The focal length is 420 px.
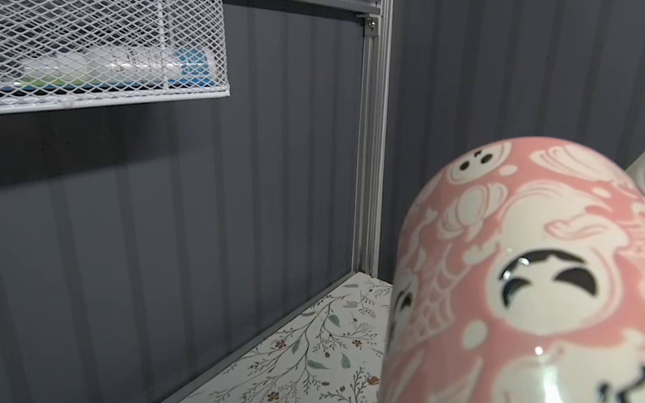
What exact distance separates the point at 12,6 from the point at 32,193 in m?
0.162

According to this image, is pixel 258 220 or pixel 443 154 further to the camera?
pixel 443 154

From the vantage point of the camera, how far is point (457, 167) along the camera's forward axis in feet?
0.395

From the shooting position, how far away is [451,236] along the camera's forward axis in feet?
0.311

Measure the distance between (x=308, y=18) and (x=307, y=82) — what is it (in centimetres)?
8.2

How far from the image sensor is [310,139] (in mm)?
662

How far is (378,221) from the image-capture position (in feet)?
2.643

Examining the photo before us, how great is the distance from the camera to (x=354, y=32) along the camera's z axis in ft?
2.238

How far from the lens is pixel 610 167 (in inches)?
4.19

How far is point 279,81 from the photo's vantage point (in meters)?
0.585

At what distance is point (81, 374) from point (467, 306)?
507 millimetres

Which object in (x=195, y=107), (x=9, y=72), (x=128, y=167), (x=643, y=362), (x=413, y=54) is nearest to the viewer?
(x=643, y=362)

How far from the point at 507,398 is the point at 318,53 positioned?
0.617m

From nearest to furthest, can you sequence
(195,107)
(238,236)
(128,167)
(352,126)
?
1. (128,167)
2. (195,107)
3. (238,236)
4. (352,126)

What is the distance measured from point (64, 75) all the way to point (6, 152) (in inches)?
4.45

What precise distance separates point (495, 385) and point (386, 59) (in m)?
0.698

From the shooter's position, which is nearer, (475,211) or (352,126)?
(475,211)

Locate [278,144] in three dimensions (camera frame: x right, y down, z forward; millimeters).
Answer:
(-57, -75, 613)

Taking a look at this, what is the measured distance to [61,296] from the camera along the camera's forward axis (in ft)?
1.459

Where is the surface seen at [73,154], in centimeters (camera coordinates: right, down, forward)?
(-22.1, -4.0, 42.2)

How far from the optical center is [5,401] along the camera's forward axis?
0.430m

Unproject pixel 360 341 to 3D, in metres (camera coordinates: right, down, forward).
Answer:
(0.061, 0.192, 0.623)

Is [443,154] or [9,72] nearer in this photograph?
[9,72]
